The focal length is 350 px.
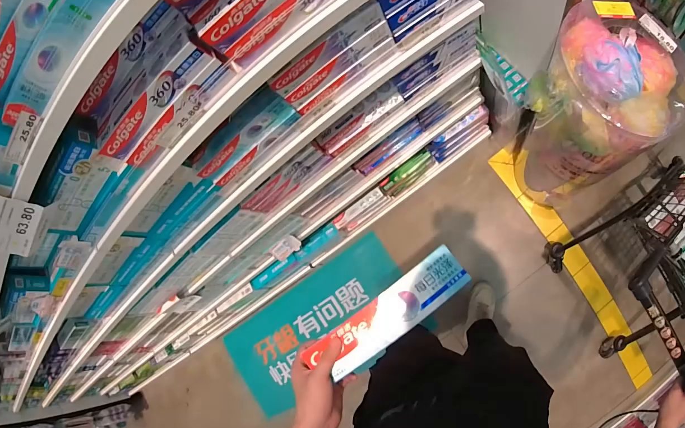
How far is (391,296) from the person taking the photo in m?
0.405

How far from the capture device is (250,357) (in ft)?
5.452

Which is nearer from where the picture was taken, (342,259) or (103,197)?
(103,197)

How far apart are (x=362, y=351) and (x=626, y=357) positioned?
52.96 inches

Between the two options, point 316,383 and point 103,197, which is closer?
point 316,383

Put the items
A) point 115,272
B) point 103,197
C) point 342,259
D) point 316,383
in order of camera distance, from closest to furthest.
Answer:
1. point 316,383
2. point 103,197
3. point 115,272
4. point 342,259

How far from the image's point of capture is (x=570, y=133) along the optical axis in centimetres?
57.8

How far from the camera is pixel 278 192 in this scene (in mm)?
838

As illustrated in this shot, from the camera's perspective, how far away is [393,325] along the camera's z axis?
15.52 inches

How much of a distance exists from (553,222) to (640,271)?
90.6cm

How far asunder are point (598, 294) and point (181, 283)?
5.122ft

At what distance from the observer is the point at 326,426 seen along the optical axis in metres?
0.362

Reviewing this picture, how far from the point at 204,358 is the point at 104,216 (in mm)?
1481

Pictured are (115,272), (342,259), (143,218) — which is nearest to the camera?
(143,218)

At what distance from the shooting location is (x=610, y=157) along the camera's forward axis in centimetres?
54.0

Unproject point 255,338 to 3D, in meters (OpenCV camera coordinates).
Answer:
(-0.440, 0.627, 1.626)

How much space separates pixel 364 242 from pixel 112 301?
41.29 inches

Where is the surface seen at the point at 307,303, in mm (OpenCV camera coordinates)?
(-168, 424, 1589)

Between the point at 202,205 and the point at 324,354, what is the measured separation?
46.8 centimetres

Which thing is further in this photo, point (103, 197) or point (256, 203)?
point (256, 203)

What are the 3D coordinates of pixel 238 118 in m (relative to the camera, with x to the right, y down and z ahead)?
(-0.192, -0.175, 0.599)

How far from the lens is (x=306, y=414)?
0.357 m

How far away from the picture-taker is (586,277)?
1131 millimetres
